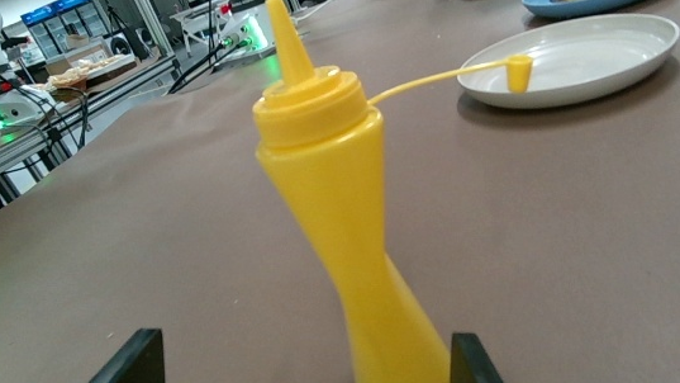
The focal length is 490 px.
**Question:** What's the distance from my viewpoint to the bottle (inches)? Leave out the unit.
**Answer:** 6.2

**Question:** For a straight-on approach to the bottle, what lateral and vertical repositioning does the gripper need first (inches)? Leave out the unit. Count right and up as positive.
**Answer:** 0.1, 2.5

